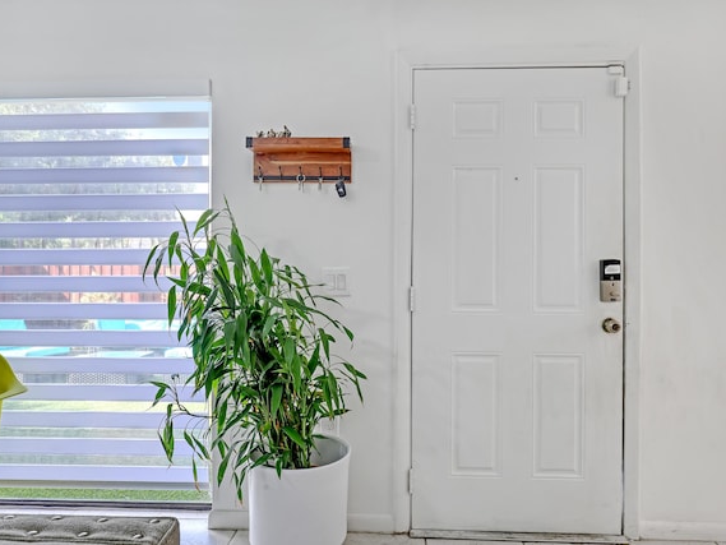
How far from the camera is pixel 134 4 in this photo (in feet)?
7.72

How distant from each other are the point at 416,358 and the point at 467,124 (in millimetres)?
1053

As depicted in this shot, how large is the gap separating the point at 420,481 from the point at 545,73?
1875mm

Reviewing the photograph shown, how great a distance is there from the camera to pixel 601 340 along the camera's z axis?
2214 mm

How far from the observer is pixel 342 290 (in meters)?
2.28

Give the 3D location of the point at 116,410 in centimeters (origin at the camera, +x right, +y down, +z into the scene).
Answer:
(-119, 67, 250)

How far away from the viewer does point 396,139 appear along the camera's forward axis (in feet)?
7.42

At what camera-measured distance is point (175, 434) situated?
2.49 m

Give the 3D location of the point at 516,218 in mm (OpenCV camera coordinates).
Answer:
(669, -234, 2229)

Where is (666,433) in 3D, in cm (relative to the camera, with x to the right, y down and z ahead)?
(132, 70, 221)

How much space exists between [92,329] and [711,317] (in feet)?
9.29

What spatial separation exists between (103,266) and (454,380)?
5.72 ft

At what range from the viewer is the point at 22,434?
2.53 meters

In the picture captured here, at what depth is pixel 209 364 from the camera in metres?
1.88

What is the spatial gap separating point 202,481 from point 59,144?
5.78 feet

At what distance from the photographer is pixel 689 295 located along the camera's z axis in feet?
7.23

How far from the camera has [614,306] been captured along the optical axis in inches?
86.9

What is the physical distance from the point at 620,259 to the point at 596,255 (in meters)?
0.10
